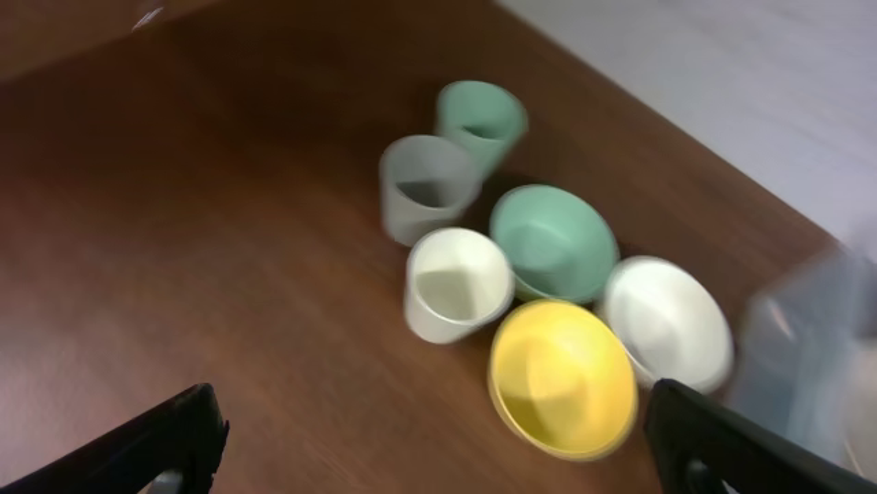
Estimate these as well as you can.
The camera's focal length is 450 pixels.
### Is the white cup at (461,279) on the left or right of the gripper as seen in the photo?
right

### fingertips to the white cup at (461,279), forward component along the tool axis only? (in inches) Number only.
10.3

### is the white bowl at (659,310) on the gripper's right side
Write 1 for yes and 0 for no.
1

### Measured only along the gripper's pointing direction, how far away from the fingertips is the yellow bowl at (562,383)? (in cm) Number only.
22.7

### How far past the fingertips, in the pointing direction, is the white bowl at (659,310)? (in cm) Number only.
30.3

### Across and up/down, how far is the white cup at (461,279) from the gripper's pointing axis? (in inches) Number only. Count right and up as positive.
[0.7, -4.7]

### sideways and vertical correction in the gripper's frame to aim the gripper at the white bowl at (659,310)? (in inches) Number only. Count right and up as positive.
[8.7, -7.1]

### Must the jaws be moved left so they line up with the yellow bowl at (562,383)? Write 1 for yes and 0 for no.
0

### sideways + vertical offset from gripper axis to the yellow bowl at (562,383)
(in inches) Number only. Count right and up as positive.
[4.2, -8.1]

